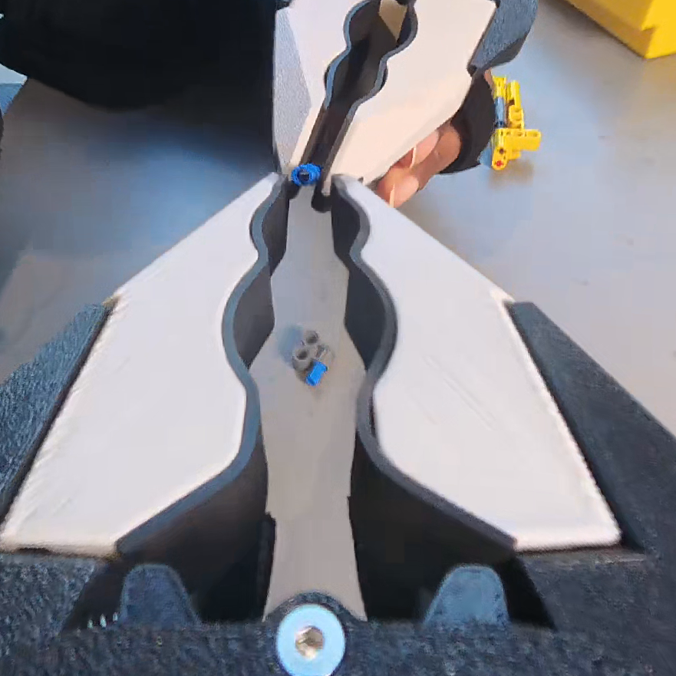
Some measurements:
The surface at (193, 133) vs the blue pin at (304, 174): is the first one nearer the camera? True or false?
False

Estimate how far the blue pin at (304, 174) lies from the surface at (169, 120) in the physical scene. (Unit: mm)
251 mm

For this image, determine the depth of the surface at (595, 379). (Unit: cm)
8.5 cm

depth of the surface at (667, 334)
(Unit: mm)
260 mm

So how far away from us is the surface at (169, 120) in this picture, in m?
0.361 m

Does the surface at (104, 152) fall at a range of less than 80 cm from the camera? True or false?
True

